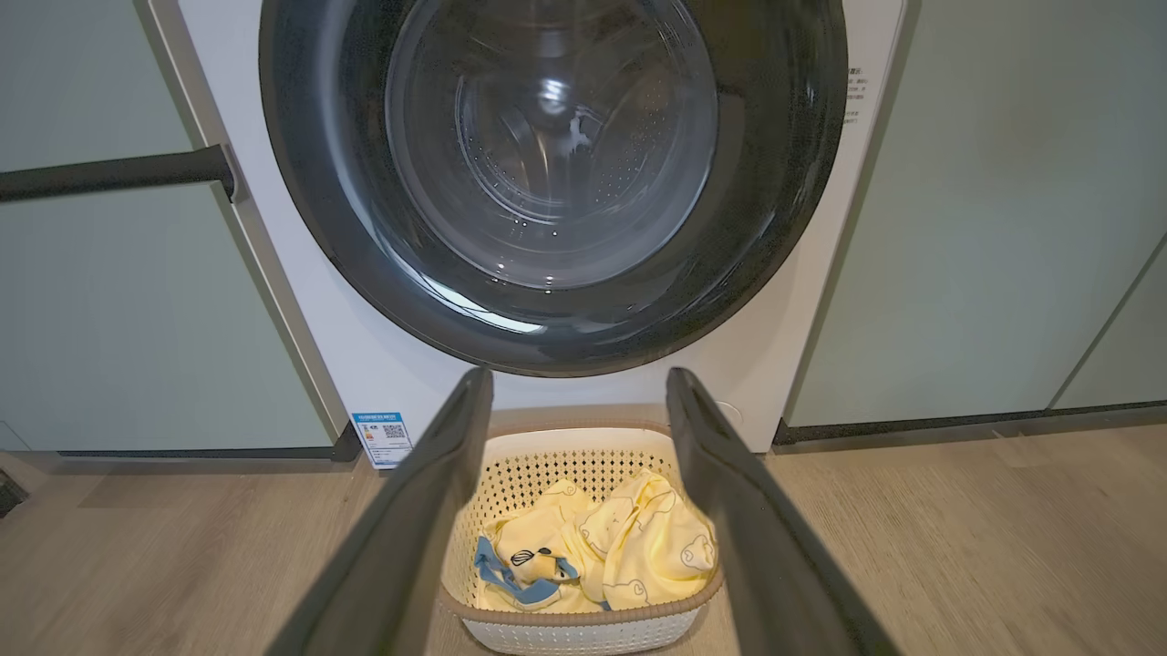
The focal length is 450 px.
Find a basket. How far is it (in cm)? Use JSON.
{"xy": [546, 456], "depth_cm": 59.1}
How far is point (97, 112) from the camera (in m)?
0.374
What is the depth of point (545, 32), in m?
0.373
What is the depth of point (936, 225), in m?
0.463
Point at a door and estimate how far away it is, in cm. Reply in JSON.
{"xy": [320, 199], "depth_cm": 39.7}
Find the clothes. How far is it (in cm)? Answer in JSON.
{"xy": [637, 546], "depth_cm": 43.6}
